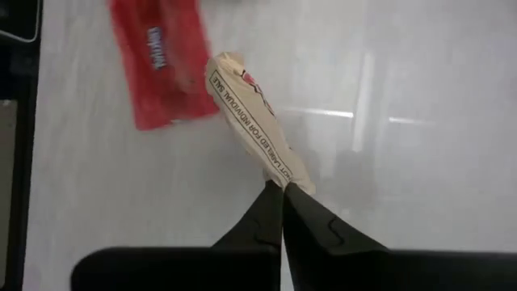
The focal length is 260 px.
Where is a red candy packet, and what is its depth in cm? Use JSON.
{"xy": [157, 24], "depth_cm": 15.8}
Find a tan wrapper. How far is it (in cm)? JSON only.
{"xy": [234, 90], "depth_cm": 10.2}
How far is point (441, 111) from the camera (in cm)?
14.9
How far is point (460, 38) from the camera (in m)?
0.147
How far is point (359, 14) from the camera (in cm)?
15.2
